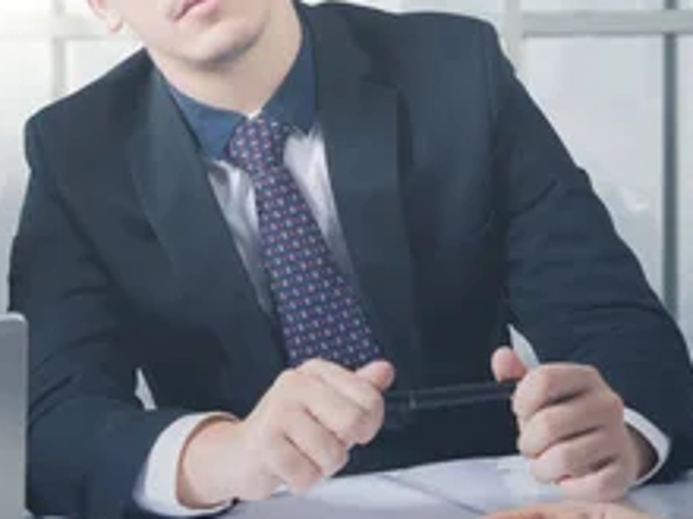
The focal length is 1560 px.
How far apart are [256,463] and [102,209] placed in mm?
737

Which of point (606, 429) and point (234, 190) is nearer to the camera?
point (606, 429)

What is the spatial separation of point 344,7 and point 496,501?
1.02 metres

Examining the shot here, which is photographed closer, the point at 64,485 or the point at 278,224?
the point at 64,485

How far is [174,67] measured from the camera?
7.09 feet

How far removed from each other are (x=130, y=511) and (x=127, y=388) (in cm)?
45

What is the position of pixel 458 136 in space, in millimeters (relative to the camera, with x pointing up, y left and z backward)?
(174, -157, -2197)

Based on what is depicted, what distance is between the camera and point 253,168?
2.12 metres

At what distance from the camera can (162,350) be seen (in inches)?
83.7

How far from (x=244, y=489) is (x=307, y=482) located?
0.07m

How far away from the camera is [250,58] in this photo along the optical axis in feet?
7.14

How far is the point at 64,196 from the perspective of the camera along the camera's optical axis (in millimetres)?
2077

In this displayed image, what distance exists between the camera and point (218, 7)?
84.1 inches

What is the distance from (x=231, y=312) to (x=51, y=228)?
0.87 ft

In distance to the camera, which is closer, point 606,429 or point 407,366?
point 606,429

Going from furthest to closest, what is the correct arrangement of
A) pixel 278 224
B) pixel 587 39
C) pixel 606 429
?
1. pixel 587 39
2. pixel 278 224
3. pixel 606 429

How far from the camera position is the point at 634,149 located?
3542mm

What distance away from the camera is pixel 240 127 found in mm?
2123

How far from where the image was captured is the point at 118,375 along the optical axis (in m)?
1.96

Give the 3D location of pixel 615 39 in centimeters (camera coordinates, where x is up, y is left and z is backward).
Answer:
(48, -59, -341)

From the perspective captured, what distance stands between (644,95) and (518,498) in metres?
2.14

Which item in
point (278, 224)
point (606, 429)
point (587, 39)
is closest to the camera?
point (606, 429)

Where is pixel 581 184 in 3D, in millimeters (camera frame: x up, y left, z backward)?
(107, -330, -2205)
